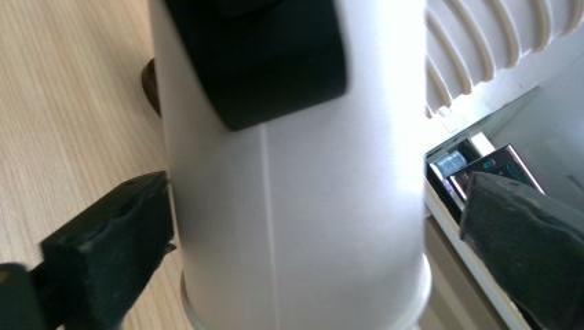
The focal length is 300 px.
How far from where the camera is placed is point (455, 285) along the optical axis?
4.681ft

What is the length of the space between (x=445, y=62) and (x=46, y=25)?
11.16 inches

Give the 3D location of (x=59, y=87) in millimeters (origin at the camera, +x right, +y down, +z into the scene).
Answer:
(-156, -53, 201)

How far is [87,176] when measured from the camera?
0.180 meters

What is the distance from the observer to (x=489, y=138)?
13.811ft

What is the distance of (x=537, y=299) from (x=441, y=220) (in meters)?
1.582

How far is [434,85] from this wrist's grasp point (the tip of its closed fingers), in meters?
0.126

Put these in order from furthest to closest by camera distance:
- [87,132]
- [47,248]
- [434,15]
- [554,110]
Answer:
1. [554,110]
2. [87,132]
3. [434,15]
4. [47,248]

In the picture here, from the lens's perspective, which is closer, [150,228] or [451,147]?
[150,228]

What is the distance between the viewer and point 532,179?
1565mm

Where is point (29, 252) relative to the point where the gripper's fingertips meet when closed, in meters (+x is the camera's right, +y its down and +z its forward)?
(-0.129, 0.032, 0.024)

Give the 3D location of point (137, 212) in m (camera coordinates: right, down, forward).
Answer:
(-0.035, 0.011, 0.068)

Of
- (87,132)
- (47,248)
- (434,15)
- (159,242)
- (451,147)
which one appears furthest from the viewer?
(451,147)

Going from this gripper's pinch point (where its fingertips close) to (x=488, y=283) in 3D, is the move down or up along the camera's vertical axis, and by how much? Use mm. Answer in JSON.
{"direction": "down", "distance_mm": 539}

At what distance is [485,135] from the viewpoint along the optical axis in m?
4.361

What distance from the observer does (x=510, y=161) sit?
1602 mm

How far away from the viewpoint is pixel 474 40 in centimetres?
17.2

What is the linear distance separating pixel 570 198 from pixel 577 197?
6.4 cm

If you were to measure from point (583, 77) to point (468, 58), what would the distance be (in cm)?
460.4

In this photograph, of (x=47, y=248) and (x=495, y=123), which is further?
(x=495, y=123)

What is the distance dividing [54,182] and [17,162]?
1.8 cm

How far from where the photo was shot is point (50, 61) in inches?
8.15

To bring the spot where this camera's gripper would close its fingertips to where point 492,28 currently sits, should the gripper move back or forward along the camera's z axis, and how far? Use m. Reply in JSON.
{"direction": "forward", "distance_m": 0.056}

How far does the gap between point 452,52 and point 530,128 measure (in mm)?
4698

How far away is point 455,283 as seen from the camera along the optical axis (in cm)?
142.7

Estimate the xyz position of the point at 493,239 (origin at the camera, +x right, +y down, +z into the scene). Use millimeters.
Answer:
(51, 19, 75)

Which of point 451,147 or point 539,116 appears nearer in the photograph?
point 539,116
